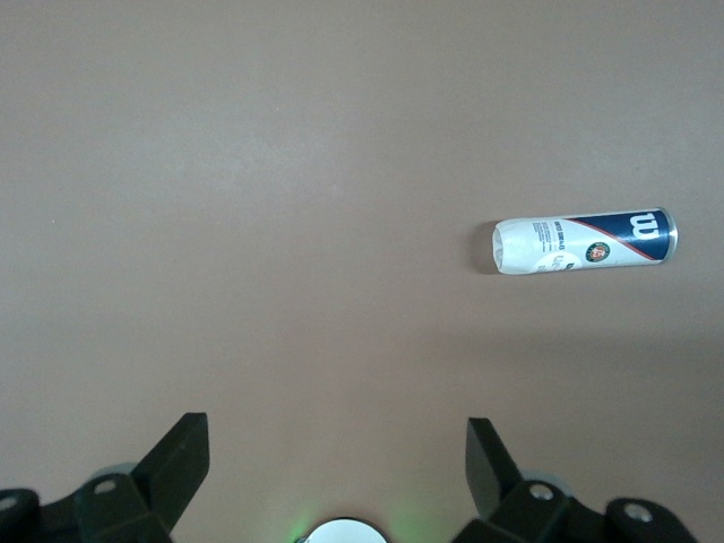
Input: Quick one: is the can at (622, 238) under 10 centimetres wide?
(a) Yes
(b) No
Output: (a)
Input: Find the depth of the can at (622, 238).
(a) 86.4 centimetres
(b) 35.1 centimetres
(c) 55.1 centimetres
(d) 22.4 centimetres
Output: (c)
